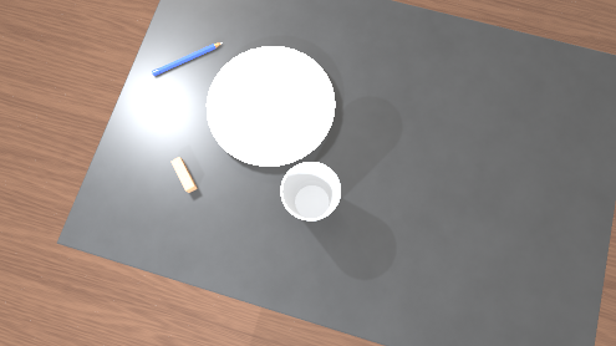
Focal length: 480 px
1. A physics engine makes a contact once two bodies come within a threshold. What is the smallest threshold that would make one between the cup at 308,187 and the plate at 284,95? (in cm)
About 3.3 cm.
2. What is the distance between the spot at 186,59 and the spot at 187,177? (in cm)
About 19.6 cm.
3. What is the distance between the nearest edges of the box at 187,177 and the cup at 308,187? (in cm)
About 13.9 cm.
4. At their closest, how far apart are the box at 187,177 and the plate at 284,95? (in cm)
About 5.7 cm.
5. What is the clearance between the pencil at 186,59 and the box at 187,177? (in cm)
About 14.6 cm.
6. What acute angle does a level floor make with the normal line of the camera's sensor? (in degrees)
About 75 degrees.
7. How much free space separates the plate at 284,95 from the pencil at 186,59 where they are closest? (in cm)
About 3.8 cm.
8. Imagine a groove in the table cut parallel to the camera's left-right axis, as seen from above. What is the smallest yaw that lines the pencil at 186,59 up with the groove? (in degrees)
About 26 degrees.
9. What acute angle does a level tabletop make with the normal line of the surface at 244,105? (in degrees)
About 90 degrees.
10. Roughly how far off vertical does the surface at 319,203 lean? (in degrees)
About 89 degrees.
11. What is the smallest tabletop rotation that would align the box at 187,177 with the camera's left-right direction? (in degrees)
About 61 degrees.
